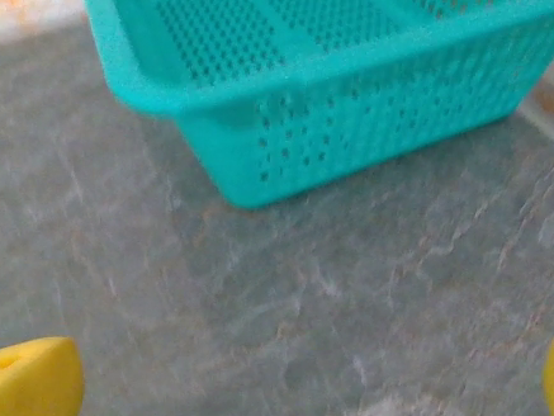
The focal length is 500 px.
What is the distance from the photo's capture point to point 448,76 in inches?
8.82

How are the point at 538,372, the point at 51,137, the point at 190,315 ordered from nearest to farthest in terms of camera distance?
the point at 538,372 < the point at 190,315 < the point at 51,137

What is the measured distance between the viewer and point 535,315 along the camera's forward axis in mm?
217

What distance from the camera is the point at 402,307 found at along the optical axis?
22.7 cm

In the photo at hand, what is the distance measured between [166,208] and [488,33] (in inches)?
7.33

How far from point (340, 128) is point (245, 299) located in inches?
3.62

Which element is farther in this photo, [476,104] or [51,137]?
[51,137]

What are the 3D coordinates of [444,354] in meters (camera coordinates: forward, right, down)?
(0.211, 0.072, 0.062)

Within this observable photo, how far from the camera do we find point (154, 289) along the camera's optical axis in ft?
0.81

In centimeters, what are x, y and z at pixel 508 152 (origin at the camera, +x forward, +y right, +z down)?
(28.2, 13.7, -3.2)

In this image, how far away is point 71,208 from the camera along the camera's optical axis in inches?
11.35

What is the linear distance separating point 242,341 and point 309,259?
0.171ft

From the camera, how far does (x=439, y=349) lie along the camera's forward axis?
0.21 metres

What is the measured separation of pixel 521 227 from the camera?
0.25 m

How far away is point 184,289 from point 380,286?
94mm

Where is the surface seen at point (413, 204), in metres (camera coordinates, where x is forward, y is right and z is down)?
(0.265, 0.074, -0.002)

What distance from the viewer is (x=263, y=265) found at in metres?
0.25

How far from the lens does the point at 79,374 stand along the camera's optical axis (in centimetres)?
9.9

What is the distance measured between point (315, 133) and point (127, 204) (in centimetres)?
12.3

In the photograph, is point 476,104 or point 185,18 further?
point 185,18

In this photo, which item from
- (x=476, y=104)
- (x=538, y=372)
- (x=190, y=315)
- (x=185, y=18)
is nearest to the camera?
(x=538, y=372)
